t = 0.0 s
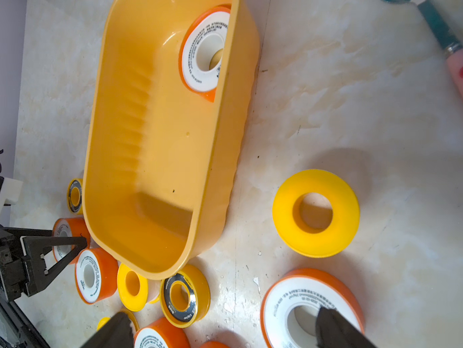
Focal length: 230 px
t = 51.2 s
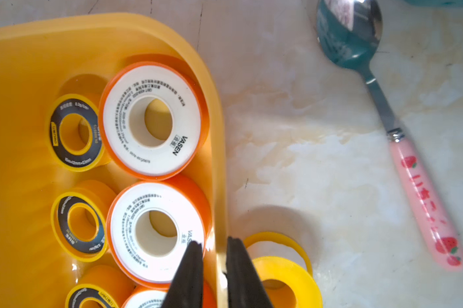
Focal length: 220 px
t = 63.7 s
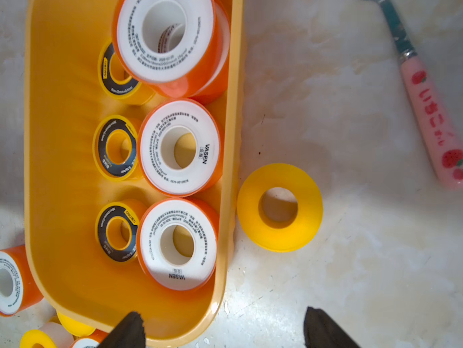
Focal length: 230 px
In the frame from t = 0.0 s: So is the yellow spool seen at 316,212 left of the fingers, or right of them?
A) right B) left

A

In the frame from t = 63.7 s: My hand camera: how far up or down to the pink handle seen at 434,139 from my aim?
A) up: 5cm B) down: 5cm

A

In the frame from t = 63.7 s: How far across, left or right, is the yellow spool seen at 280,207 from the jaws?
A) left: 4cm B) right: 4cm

B

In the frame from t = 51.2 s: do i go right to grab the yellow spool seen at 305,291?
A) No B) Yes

B

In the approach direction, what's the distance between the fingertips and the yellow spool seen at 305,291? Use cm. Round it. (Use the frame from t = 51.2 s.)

2cm

